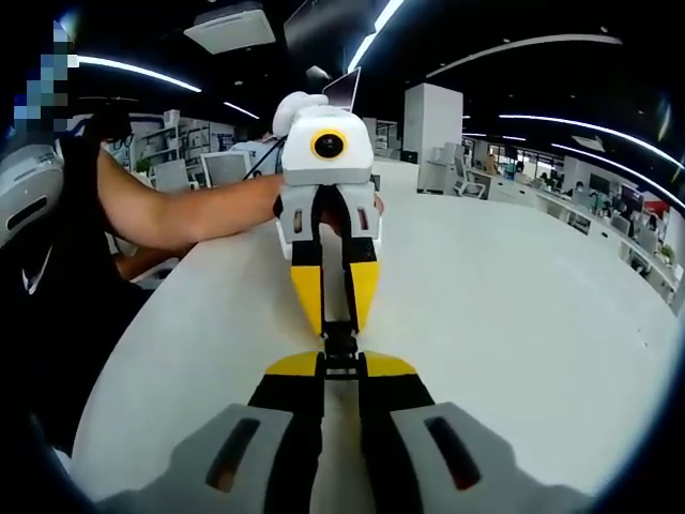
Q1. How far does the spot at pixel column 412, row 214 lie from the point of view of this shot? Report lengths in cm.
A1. 43.4

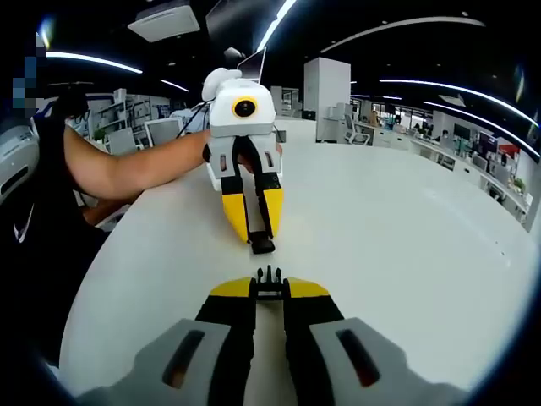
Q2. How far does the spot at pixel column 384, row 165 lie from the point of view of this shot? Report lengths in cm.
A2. 43.3

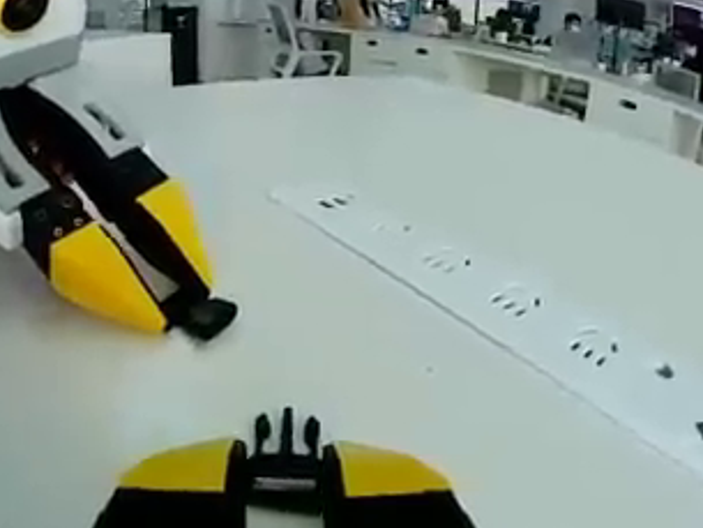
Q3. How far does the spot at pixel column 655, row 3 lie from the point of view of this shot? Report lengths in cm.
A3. 371.0

